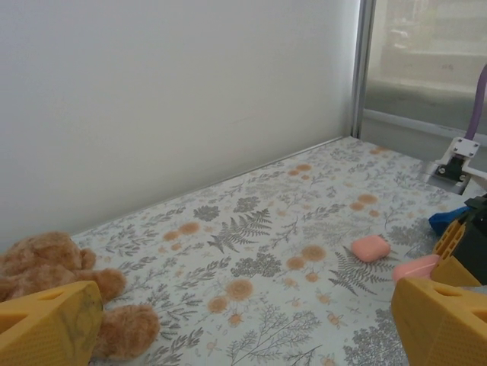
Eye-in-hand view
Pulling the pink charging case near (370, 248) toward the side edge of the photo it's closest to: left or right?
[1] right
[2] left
[1]
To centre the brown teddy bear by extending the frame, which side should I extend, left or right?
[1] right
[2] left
[2]
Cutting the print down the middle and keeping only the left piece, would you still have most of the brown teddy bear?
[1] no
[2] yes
[2]
